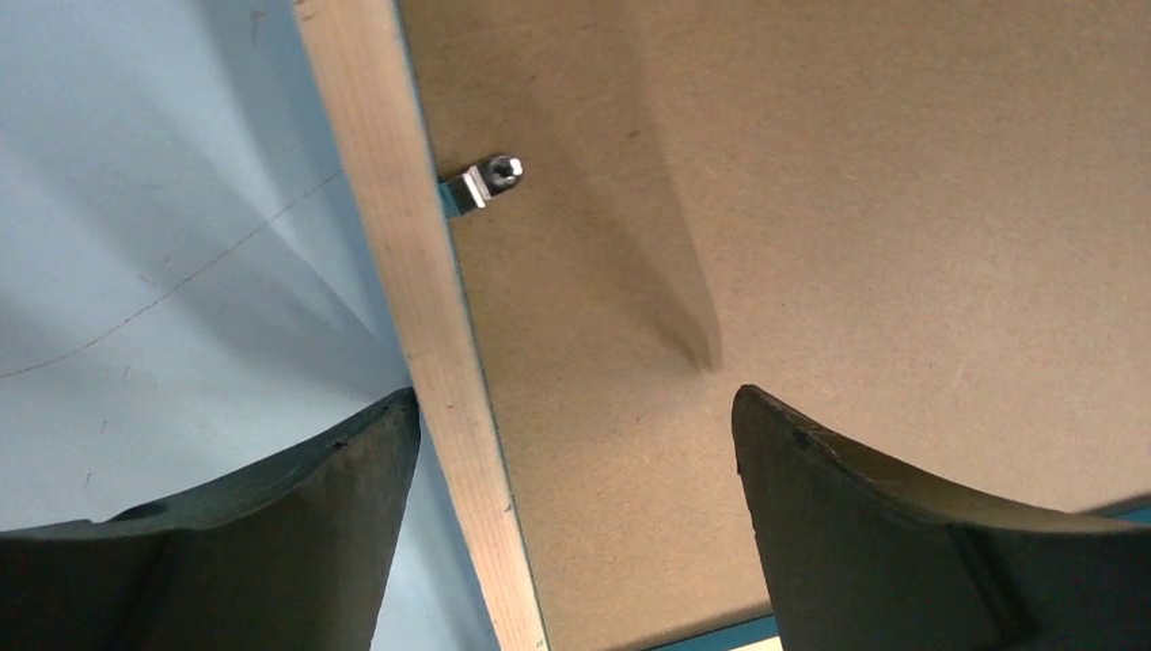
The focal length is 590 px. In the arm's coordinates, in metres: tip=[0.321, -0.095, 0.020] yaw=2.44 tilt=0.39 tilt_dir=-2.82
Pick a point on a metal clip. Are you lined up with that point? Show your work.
Metal clip: at (493, 175)
Going straight down, the gripper lands at: (570, 392)
Gap right in the picture ≈ -0.016 m
Gap up in the picture ≈ 0.059 m
Picture right, in the arm's axes = (cos(yaw), sin(yaw)) = (cos(2.44), sin(2.44)) = (-0.764, 0.645)
Picture up, in the arm's axes = (-sin(yaw), cos(yaw)) = (-0.645, -0.764)
Move = gap right · picture right + gap up · picture up = -0.016 · (-0.764, 0.645) + 0.059 · (-0.645, -0.764) = (-0.026, -0.055) m
Goal = tip + move = (0.321, -0.095) + (-0.026, -0.055) = (0.295, -0.150) m
Distance to move = √((-0.026)² + (-0.055)²) = 0.061 m
Lined up (within 0.02 m)? 0.061 ≥ 0.02, so no
